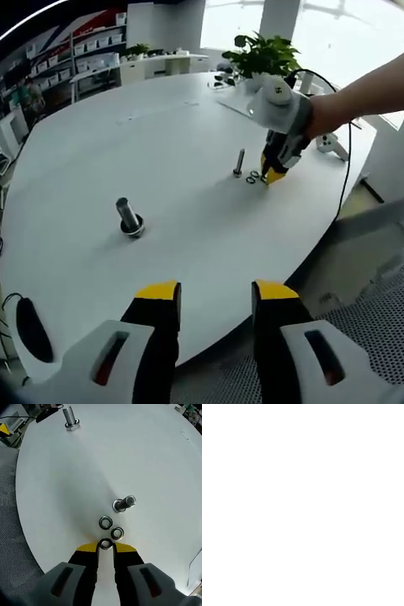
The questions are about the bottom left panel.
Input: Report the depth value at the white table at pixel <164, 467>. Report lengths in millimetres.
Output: 130
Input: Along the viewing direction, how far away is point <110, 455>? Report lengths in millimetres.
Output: 136
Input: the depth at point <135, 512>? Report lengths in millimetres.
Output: 125
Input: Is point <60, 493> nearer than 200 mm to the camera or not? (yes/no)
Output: Yes.
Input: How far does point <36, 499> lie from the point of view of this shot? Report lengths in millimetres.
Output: 135
